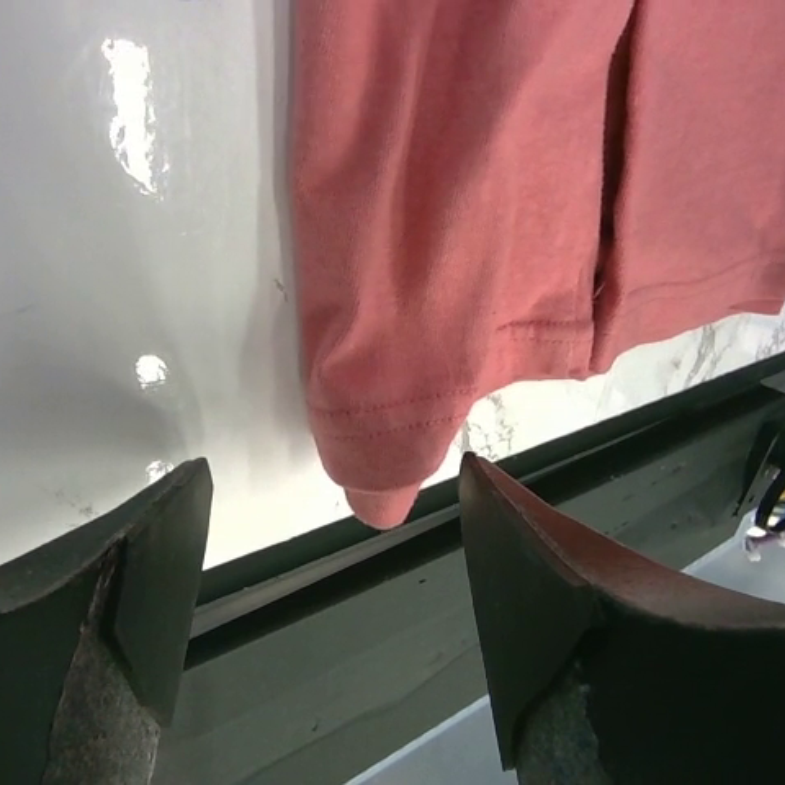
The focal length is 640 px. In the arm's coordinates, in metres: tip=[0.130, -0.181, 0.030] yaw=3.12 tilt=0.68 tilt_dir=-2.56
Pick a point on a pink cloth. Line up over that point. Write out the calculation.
Pink cloth: pixel (465, 224)
Spot straight below the gripper: (277, 426)
Gap right in the image ≈ 0.036 m
Gap up in the image ≈ 0.052 m
Image right, in the arm's axes = (cos(yaw), sin(yaw)) = (cos(3.12), sin(3.12)) = (-1.000, 0.022)
Image up, in the arm's axes = (-sin(yaw), cos(yaw)) = (-0.022, -1.000)
Move = gap right × image right + gap up × image up = 0.036 × (-1.000, 0.022) + 0.052 × (-0.022, -1.000) = (-0.037, -0.051) m
New position = tip + move = (0.130, -0.181) + (-0.037, -0.051) = (0.093, -0.232) m
Length of the move = √((-0.037)² + (-0.051)²) = 0.063 m
Lined up before moving (within 0.02 m)? 0.063 ≥ 0.02, so no
